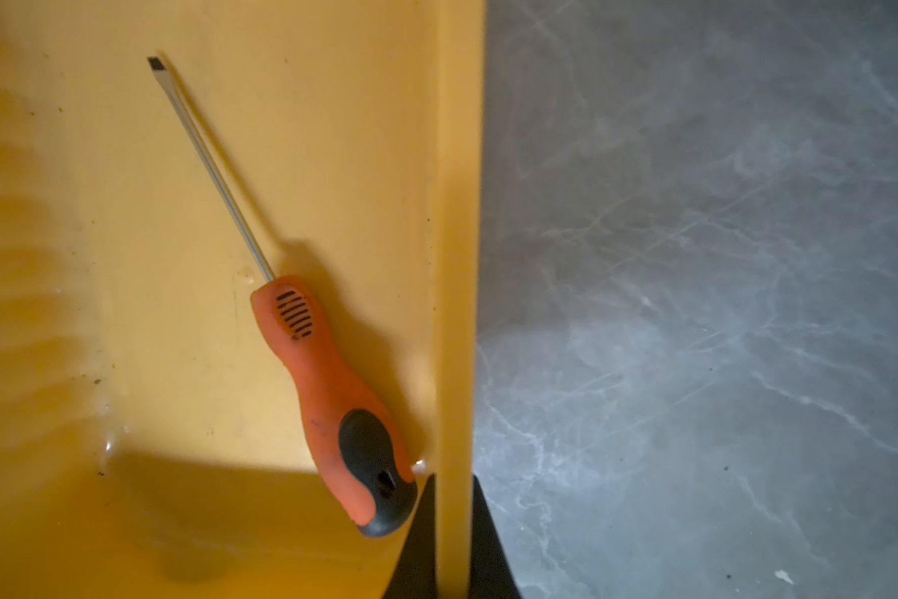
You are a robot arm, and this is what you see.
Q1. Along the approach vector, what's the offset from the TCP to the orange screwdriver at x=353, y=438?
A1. Approximately 2.2 cm.

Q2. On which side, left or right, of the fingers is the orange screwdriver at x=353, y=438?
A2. That's left.

